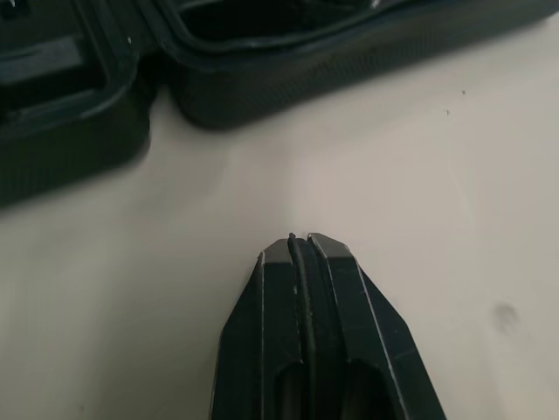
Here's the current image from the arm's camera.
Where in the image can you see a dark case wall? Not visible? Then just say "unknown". x=288, y=82
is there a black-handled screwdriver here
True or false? False.
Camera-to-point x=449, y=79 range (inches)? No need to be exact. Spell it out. Five inches.
